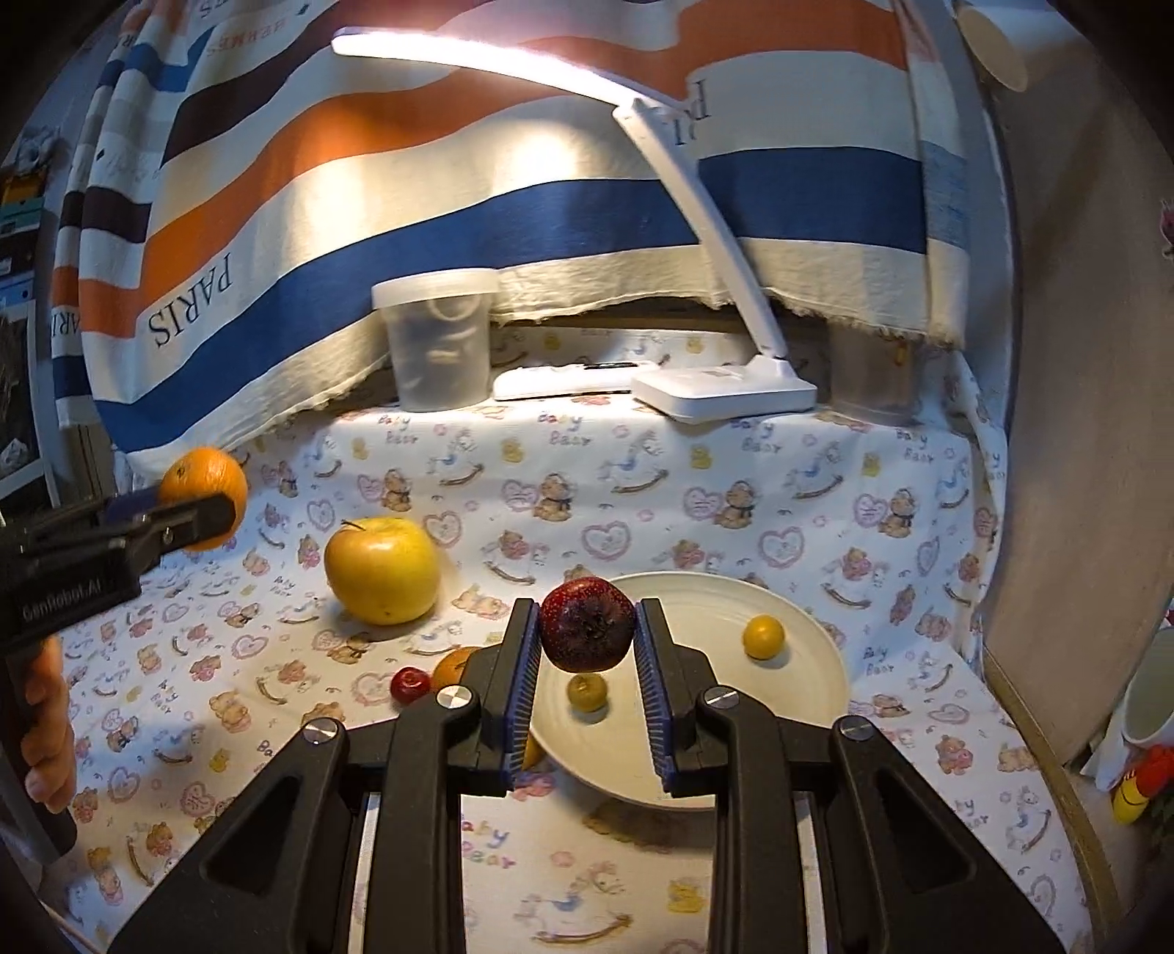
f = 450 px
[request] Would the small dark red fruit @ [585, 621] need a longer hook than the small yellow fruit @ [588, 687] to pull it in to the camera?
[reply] no
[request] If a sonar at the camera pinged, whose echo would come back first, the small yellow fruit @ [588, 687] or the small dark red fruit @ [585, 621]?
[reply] the small dark red fruit
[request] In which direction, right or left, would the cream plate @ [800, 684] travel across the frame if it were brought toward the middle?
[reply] left
